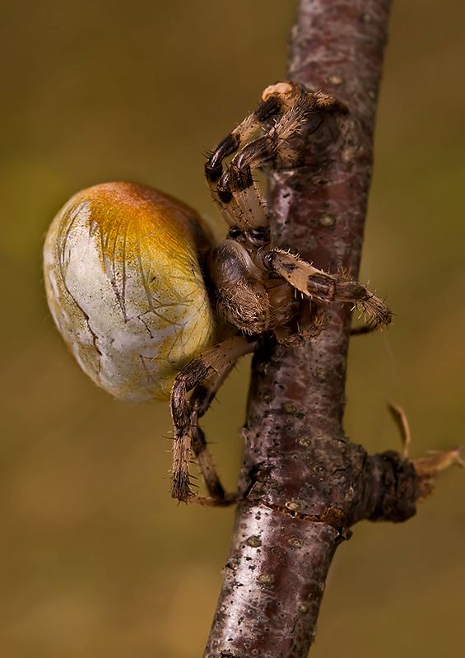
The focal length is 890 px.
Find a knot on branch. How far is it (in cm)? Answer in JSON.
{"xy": [394, 488], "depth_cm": 5.2}
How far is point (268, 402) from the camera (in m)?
0.049
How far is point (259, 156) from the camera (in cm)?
5.0
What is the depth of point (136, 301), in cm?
4.8
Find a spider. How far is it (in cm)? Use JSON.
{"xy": [192, 283], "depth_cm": 5.0}
